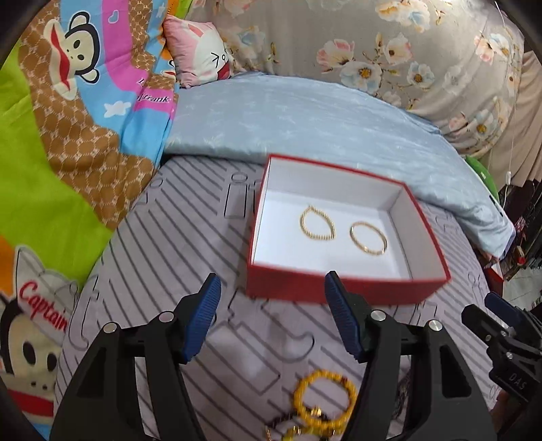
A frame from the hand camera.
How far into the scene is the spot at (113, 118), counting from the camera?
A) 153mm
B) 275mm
B

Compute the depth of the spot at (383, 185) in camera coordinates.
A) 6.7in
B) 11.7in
B

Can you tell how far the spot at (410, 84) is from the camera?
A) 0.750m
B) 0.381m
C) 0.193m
A

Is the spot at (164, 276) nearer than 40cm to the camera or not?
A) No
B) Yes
B

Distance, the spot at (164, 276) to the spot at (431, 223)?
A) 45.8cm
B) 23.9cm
A

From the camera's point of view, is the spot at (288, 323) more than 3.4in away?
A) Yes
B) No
A

